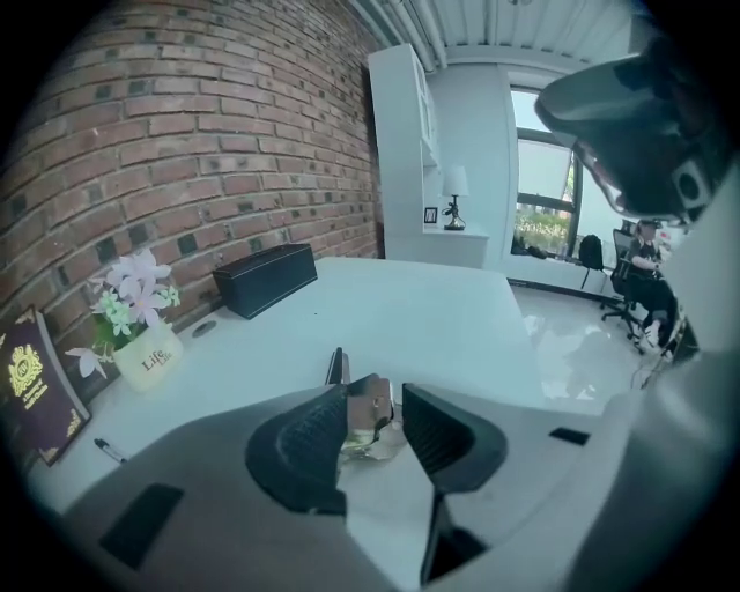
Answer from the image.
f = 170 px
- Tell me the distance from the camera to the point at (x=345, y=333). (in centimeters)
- About 24.6 centimetres.
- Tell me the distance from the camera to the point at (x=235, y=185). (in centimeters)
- About 33.4 centimetres.
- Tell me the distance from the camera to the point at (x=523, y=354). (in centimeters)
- About 17.6 centimetres.
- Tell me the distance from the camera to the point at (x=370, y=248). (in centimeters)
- About 104.2 centimetres.
